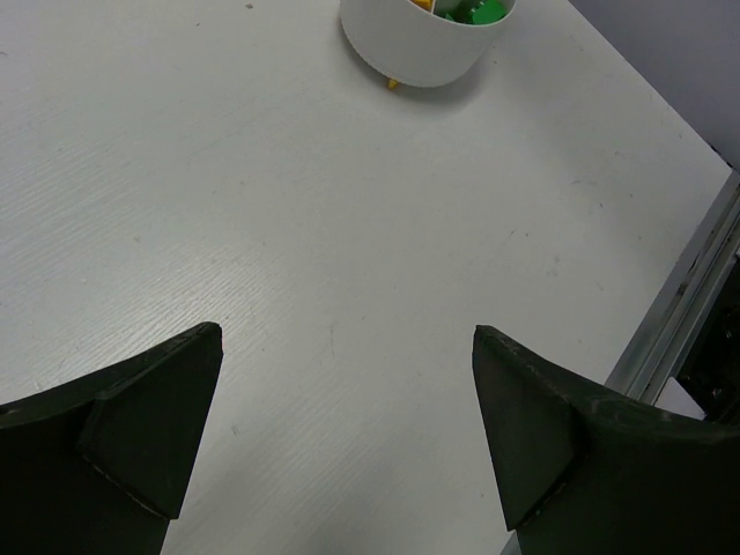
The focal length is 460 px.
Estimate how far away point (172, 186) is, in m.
0.344
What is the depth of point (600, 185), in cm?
49.4
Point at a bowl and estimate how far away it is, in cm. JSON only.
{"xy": [416, 53], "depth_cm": 40.1}
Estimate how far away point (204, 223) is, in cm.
34.3
